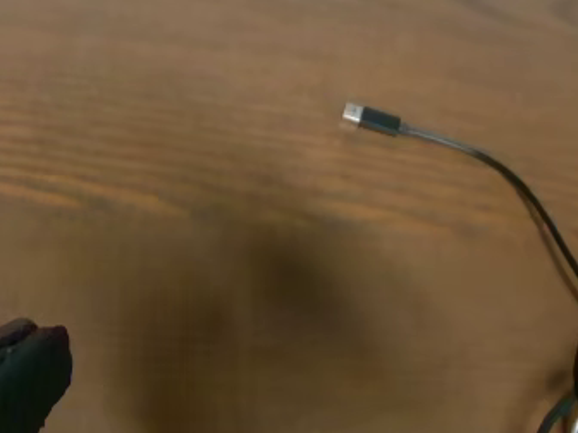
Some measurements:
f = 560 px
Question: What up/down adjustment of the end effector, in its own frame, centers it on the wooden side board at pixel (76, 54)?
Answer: 0.035 m down.

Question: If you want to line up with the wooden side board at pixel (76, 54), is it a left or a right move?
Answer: Left.

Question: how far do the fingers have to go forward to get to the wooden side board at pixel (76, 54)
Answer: 0.308 m.

